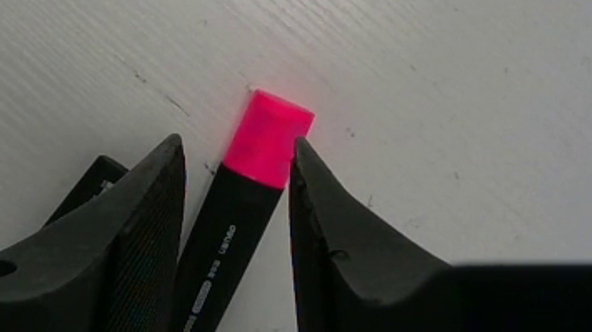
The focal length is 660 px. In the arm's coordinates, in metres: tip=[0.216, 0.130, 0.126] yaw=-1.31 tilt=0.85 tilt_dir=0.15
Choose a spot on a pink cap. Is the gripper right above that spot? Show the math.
Pink cap: at (272, 125)
Going straight down, the gripper lands at: (214, 105)
Gap right in the image: about 0.022 m
Gap up in the image: about -0.007 m
Image right, in the arm's axes = (cos(yaw), sin(yaw)) = (cos(-1.31), sin(-1.31)) = (0.258, -0.966)
Image up, in the arm's axes = (-sin(yaw), cos(yaw)) = (0.966, 0.258)
Move = gap right * image right + gap up * image up = 0.022 * (0.258, -0.966) + (-0.007) * (0.966, 0.258) = (-0.001, -0.023) m
Goal = tip + move = (0.216, 0.130) + (-0.001, -0.023) = (0.215, 0.107) m
Length of the move = sqrt((-0.001)^2 + (-0.023)^2) = 0.023 m
Lined up (within 0.02 m)? 0.023 >= 0.02, so no
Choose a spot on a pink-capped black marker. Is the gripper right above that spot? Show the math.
Pink-capped black marker: at (250, 181)
Going straight down, the gripper lands at: (214, 105)
Gap right in the image: about 0.013 m
Gap up in the image: about -0.028 m
Image right, in the arm's axes = (cos(yaw), sin(yaw)) = (cos(-1.31), sin(-1.31)) = (0.258, -0.966)
Image up, in the arm's axes = (-sin(yaw), cos(yaw)) = (0.966, 0.258)
Move = gap right * image right + gap up * image up = 0.013 * (0.258, -0.966) + (-0.028) * (0.966, 0.258) = (-0.024, -0.020) m
Goal = tip + move = (0.216, 0.130) + (-0.024, -0.020) = (0.192, 0.110) m
Length of the move = sqrt((-0.024)^2 + (-0.020)^2) = 0.031 m
Lined up (within 0.02 m)? 0.031 >= 0.02, so no
